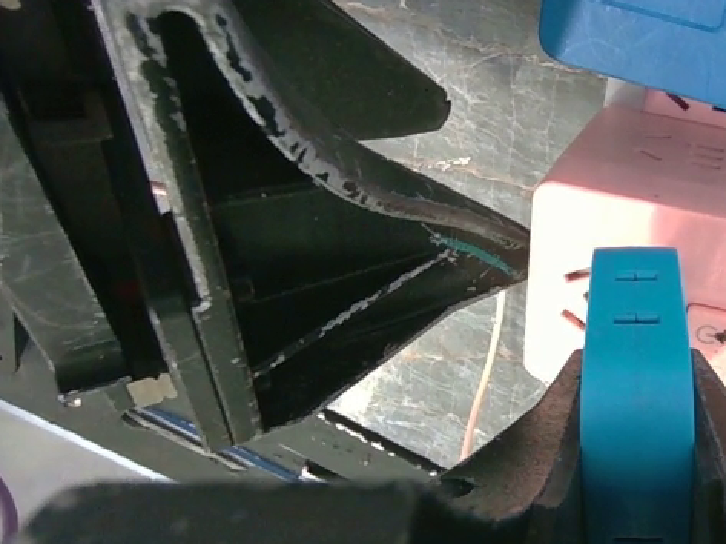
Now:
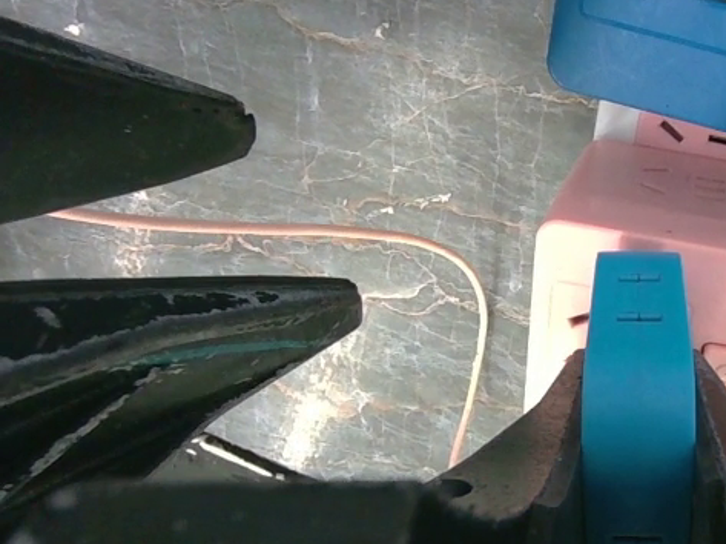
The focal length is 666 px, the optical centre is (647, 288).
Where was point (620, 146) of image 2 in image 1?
[627, 114]
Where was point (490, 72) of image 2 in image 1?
[505, 42]
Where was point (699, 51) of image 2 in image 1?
[669, 25]
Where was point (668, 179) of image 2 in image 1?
[659, 146]
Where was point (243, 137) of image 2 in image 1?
moved
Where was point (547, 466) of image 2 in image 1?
on the gripper
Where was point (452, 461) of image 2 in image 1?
[472, 412]
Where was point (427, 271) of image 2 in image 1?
hidden
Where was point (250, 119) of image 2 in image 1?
moved
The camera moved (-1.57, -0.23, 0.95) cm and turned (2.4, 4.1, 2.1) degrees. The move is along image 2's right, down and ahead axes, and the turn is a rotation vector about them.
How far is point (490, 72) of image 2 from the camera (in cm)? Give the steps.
Match in image 1: (505, 42)
Lens distortion: small
With the camera's turn undone = (505, 42) rotated by (-2.4, -4.1, -2.1) degrees = (448, 75)
Disparity in x = 448 − 490 = -42 px
Pixels from centre = 448 − 647 = -199 px
Depth = (focal length × move right − pixels from centre × move ahead) ÷ disparity = (666 × (-1.57) − (-199) × 0.95) ÷ (-42) = (-1045.62 − (-189.05)) ÷ (-42) = -856.57 ÷ (-42) = 20.4 cm
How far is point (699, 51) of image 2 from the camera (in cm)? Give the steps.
Match in image 1: (669, 25)
Lens distortion: small
With the camera's turn undone = (669, 25) rotated by (-2.4, -4.1, -2.1) degrees = (612, 57)
Disparity in x = 612 − 699 = -87 px
Pixels from centre = 612 − 647 = -35 px
Depth = (focal length × move right − pixels from centre × move ahead) ÷ disparity = (666 × (-1.57) − (-35) × 0.95) ÷ (-87) = (-1045.62 − (-33.25)) ÷ (-87) = -1012.37 ÷ (-87) = 11.6 cm
